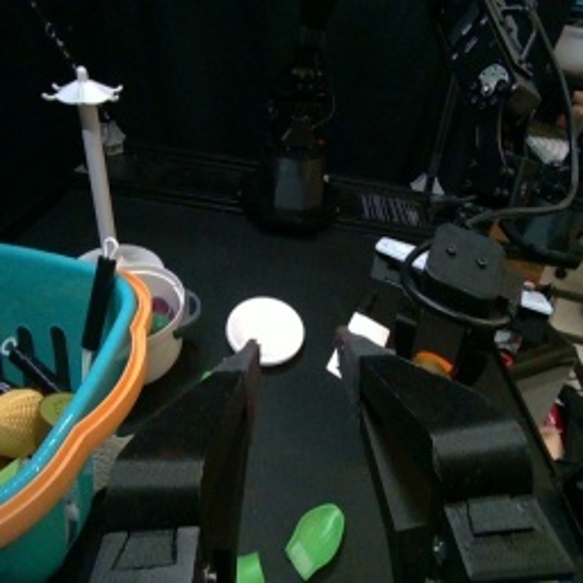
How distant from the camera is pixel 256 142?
36.81 inches

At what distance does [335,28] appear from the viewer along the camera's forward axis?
809 millimetres

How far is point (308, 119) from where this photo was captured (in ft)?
2.005

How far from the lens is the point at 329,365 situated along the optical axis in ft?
1.512

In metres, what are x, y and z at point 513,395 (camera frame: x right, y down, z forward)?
(0.288, 0.099, 0.462)

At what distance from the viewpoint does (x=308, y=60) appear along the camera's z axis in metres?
0.589

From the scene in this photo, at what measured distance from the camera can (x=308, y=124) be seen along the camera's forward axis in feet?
2.009

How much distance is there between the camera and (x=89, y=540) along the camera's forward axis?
28.9 centimetres

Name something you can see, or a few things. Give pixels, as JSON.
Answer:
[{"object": "white disc", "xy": [265, 326]}, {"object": "white stand", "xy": [94, 137]}]

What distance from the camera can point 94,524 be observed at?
0.972 feet
